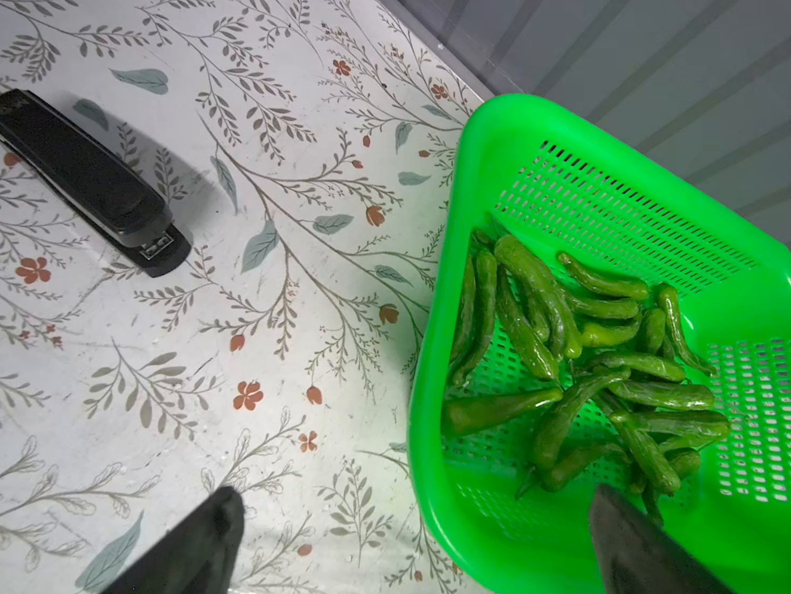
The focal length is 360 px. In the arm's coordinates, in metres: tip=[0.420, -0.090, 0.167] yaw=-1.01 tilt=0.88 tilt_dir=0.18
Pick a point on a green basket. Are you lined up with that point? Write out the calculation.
Green basket: at (769, 516)
Spot straight below the gripper: (315, 460)
Gap right in the picture ~ 0.365 m
Gap up in the picture ~ -0.049 m
Picture right, in the arm's axes = (cos(yaw), sin(yaw)) = (cos(-1.01), sin(-1.01)) = (0.532, -0.847)
Picture up, in the arm's axes = (-sin(yaw), cos(yaw)) = (0.847, 0.532)
Move = gap right * picture right + gap up * picture up = 0.365 * (0.532, -0.847) + (-0.049) * (0.847, 0.532) = (0.153, -0.335) m
New position = tip + move = (0.420, -0.090) + (0.153, -0.335) = (0.573, -0.425) m
Length of the move = sqrt(0.153**2 + (-0.335)**2) = 0.368 m
Lined up (within 0.02 m)? 0.368 >= 0.02, so no
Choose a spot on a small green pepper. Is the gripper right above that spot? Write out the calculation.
Small green pepper: at (620, 288)
Spot straight below the gripper: (315, 460)
Gap right in the picture ~ 0.261 m
Gap up in the picture ~ 0.131 m
Picture right, in the arm's axes = (cos(yaw), sin(yaw)) = (cos(-1.01), sin(-1.01)) = (0.532, -0.847)
Picture up, in the arm's axes = (-sin(yaw), cos(yaw)) = (0.847, 0.532)
Move = gap right * picture right + gap up * picture up = 0.261 * (0.532, -0.847) + 0.131 * (0.847, 0.532) = (0.250, -0.151) m
New position = tip + move = (0.420, -0.090) + (0.250, -0.151) = (0.670, -0.241) m
Length of the move = sqrt(0.250**2 + (-0.151)**2) = 0.292 m
Lined up (within 0.02 m)? 0.292 >= 0.02, so no
